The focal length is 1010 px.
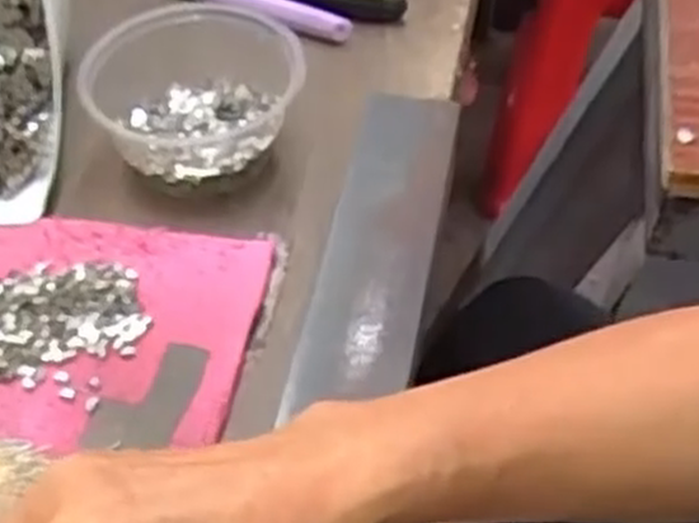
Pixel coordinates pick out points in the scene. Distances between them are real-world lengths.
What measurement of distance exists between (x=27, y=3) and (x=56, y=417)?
0.255 m

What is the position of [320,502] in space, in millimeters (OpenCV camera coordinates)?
(-9, 72, 297)

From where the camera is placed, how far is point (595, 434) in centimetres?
33.1

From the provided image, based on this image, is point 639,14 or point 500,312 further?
point 639,14

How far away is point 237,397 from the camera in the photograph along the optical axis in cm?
42.3

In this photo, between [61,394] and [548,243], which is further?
[548,243]

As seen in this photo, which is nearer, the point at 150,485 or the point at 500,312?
the point at 150,485

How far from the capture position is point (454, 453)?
315 mm

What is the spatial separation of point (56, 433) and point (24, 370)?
0.034 m

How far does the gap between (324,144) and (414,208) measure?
68 mm

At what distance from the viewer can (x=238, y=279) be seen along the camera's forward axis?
1.472ft

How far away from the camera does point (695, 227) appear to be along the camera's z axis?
23.18 inches

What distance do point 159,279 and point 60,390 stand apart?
70 millimetres

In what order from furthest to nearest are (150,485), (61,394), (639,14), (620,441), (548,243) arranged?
(548,243) > (639,14) > (61,394) > (620,441) > (150,485)

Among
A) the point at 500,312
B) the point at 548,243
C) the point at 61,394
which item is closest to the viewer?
the point at 61,394

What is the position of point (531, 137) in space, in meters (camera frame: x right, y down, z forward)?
(0.266, -0.180, 1.551)

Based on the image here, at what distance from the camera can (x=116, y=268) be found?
1.465ft

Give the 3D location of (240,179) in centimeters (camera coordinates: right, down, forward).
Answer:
(-5.4, -4.0, 49.4)

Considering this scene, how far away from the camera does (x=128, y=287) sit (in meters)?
0.440

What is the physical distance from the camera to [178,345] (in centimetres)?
42.2

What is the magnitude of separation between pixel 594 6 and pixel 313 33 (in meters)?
0.888

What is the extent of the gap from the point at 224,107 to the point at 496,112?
1.011 metres

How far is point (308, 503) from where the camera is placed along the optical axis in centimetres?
29.6
